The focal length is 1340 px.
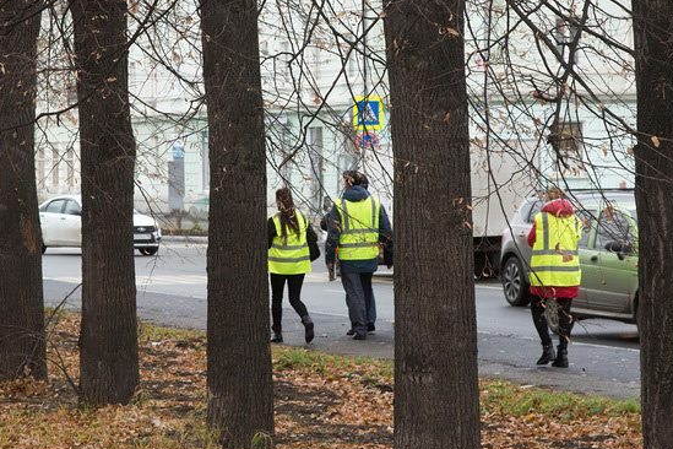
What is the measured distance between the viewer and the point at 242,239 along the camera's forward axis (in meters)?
8.56

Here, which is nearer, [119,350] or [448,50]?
[448,50]

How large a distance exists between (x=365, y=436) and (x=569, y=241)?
4714 millimetres

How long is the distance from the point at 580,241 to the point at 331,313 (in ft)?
13.6

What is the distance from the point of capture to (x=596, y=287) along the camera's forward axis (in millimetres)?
17615

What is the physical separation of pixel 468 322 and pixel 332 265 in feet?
34.0

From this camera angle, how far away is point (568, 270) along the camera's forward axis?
14.1 metres

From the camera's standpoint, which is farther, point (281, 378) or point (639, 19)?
point (281, 378)

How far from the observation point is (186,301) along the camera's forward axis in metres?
22.5

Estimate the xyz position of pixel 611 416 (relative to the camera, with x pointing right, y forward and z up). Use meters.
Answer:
(2.14, 10.59, -1.50)

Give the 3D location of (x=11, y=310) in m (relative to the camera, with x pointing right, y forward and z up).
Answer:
(-2.84, 11.58, -0.76)

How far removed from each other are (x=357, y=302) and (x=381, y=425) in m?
6.21

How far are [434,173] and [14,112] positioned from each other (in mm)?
5195

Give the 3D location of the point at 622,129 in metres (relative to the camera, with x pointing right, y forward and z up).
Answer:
(1.21, 5.74, 0.40)

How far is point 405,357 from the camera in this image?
732cm

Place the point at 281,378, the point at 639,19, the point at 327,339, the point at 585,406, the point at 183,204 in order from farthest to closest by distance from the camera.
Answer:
the point at 183,204 > the point at 327,339 > the point at 281,378 > the point at 585,406 > the point at 639,19

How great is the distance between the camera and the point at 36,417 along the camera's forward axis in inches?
389

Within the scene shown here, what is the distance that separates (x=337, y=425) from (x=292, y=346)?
550 centimetres

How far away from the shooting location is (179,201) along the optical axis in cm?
4815

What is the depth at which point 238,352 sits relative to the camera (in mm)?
8756

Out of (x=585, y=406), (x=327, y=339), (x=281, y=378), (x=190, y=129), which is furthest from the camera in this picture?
(x=327, y=339)

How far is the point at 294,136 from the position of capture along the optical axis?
776 centimetres
